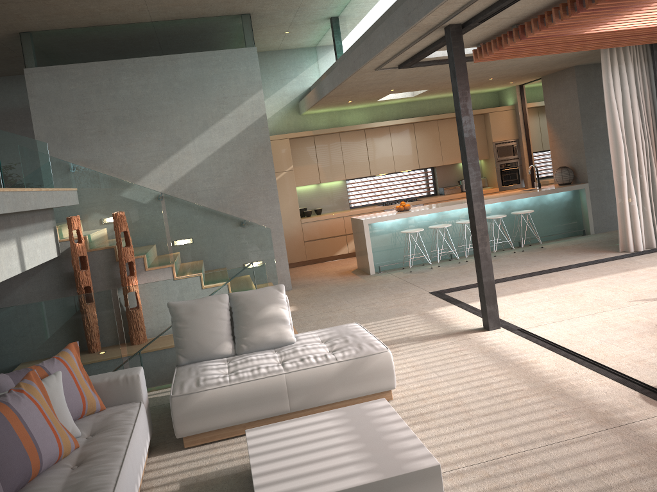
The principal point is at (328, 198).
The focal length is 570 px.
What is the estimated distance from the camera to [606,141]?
995cm

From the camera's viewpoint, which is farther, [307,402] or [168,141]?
[168,141]

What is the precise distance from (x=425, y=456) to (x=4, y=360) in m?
3.83

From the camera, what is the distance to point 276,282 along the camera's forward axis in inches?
294

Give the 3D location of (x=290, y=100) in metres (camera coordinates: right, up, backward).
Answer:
(-0.76, 1.98, -11.46)

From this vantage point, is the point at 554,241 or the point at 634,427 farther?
the point at 554,241

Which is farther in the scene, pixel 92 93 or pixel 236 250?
pixel 92 93

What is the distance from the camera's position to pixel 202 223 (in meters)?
7.25

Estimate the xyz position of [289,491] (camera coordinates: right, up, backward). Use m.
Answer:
(-0.19, -1.41, -2.72)

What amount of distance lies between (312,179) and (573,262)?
16.8ft

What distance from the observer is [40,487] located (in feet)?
9.06

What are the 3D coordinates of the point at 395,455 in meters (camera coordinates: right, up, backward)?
(0.34, -1.32, -2.91)

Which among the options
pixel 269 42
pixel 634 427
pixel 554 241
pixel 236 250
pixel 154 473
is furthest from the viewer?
pixel 269 42

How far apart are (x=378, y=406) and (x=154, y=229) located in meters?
4.47

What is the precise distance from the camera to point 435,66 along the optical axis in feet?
25.4

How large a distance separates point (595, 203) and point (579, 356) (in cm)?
616

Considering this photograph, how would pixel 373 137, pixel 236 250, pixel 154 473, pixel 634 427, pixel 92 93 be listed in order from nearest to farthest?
pixel 634 427
pixel 154 473
pixel 236 250
pixel 92 93
pixel 373 137

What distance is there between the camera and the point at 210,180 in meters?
8.56

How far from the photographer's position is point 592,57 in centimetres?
911

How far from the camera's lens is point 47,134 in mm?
8076

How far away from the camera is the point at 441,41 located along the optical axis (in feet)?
19.3

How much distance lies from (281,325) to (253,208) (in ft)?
14.0

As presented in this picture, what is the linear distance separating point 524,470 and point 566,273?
16.0 ft
